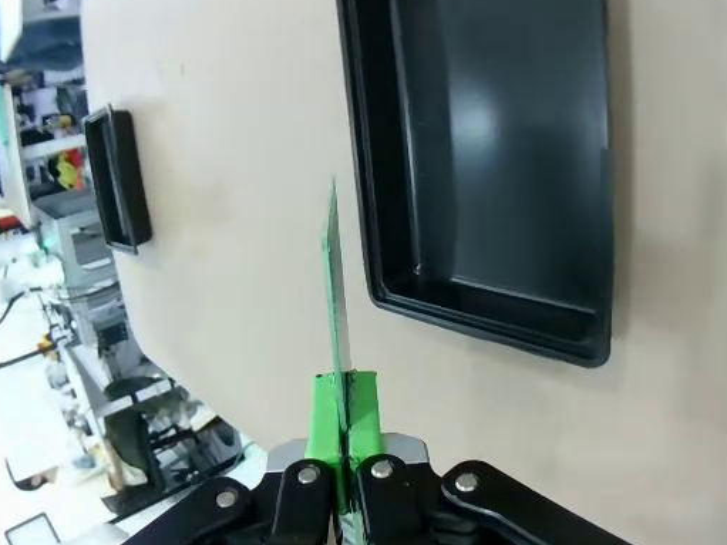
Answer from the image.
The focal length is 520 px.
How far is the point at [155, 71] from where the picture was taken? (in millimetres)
Approximately 481 millimetres.
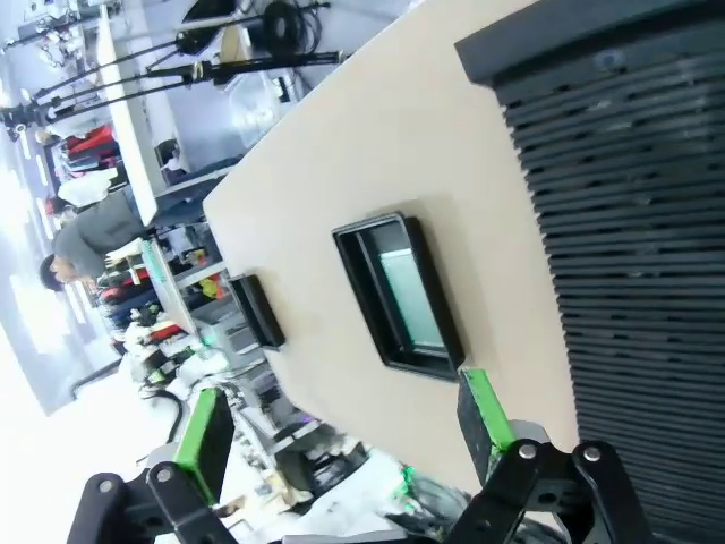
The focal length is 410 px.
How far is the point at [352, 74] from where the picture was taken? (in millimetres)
Approximately 388 millimetres.
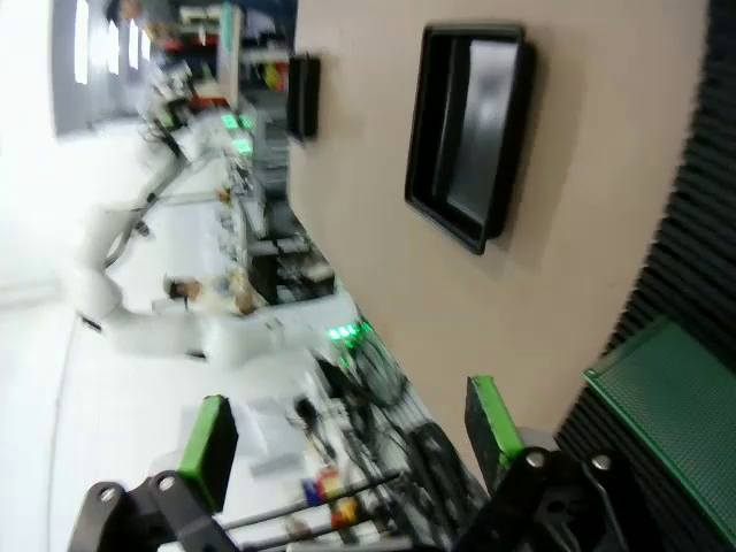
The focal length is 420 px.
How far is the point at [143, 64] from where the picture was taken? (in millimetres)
Approximately 4308 millimetres.
